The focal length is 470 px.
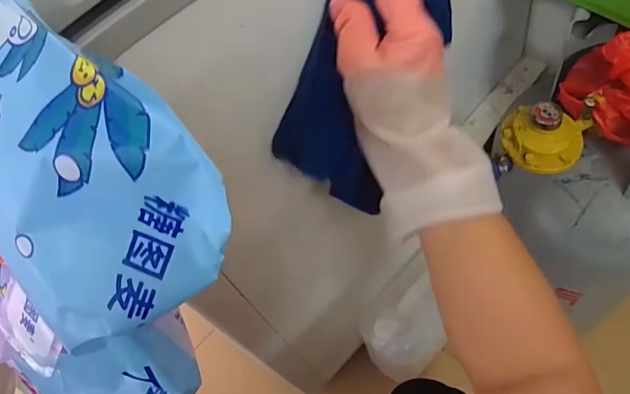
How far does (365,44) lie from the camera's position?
298 mm

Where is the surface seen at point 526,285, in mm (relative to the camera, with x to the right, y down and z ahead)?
(141, 61, 292)

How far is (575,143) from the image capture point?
0.403m

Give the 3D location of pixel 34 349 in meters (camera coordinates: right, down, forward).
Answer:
(-0.132, 0.072, 0.185)

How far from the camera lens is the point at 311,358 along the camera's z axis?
76.3cm

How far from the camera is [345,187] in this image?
379 mm

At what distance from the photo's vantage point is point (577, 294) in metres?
0.553

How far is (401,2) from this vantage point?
11.50 inches

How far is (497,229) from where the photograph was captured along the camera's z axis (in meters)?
0.310

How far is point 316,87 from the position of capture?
0.330 m

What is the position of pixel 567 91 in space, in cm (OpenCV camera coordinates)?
(29.1, -12.1, 48.1)

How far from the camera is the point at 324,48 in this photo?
320mm
